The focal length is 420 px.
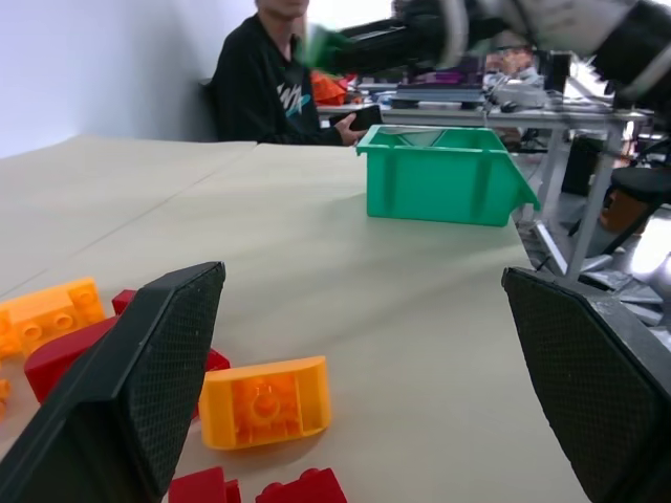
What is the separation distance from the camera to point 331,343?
256mm

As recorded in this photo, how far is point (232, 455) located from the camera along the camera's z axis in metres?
0.183

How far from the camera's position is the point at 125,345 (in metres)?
0.062

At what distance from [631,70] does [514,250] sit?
0.565 feet

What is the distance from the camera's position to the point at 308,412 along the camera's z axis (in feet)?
0.631

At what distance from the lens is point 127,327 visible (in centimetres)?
6.5

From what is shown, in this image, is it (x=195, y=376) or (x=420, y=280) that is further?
(x=420, y=280)

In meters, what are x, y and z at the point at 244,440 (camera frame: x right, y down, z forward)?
(-0.041, 0.085, 0.185)

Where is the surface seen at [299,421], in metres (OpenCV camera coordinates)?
(-0.017, 0.078, 0.190)

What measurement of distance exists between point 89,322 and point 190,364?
21.9 cm

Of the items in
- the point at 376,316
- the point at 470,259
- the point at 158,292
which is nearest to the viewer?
the point at 158,292

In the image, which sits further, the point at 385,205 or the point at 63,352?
the point at 385,205

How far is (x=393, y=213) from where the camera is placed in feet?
1.464

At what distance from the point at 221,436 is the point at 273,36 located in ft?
3.692

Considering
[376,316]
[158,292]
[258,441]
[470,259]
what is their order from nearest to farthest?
[158,292] < [258,441] < [376,316] < [470,259]

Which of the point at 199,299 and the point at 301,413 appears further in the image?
the point at 301,413

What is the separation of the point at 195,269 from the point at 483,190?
14.59 inches

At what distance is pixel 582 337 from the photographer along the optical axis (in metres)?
0.071

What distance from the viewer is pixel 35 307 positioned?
0.800 ft

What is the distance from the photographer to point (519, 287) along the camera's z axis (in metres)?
0.096

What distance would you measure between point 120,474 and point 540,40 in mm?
402

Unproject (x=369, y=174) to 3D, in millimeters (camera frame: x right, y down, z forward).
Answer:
(35, -81, 429)
